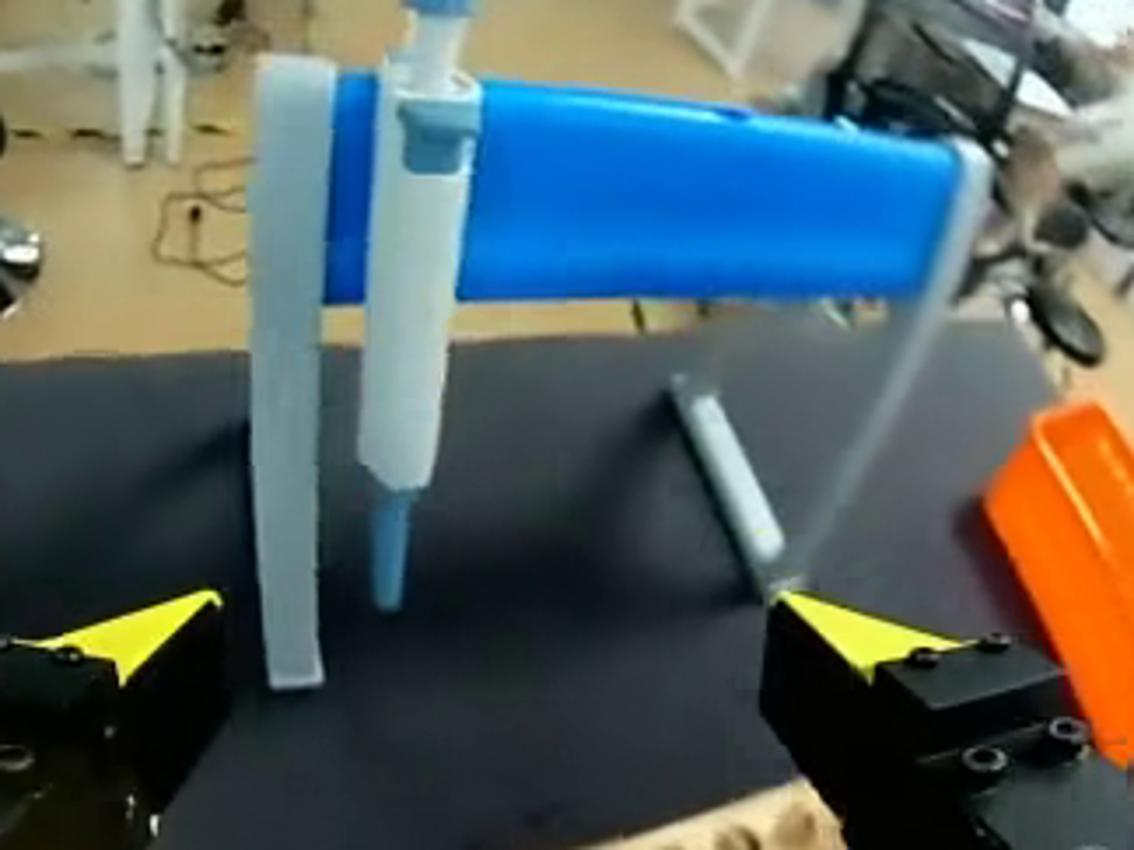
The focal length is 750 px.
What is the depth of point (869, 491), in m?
0.492
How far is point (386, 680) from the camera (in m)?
0.339
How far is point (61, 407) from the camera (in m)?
0.395
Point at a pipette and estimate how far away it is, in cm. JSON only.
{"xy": [411, 281], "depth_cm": 19.3}
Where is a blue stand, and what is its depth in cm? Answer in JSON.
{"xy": [649, 194], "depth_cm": 23.6}
